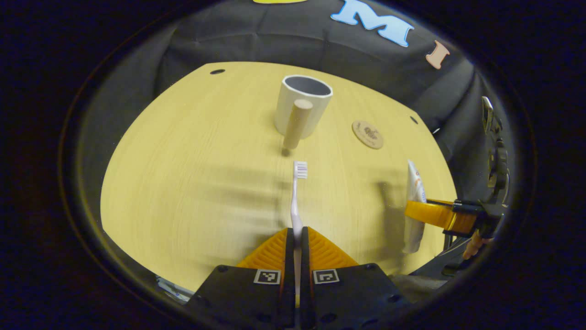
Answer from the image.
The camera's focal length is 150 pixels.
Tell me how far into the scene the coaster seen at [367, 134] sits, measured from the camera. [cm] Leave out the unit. 29.2
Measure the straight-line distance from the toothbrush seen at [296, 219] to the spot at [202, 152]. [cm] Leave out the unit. 18.2
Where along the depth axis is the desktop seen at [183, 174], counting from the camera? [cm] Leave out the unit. 17.5
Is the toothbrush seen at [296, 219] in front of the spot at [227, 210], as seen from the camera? yep
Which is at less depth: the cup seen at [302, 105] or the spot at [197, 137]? cup seen at [302, 105]
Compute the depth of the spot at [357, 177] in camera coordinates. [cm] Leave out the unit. 23.3
